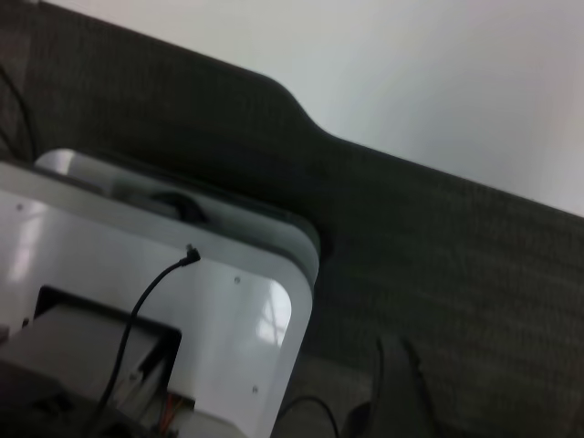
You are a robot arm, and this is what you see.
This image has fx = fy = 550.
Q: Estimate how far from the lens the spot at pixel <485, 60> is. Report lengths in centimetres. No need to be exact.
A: 38
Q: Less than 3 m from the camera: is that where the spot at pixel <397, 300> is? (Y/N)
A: Y
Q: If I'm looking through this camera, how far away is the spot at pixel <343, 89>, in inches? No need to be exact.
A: 16
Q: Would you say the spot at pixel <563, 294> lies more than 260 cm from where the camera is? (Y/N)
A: N
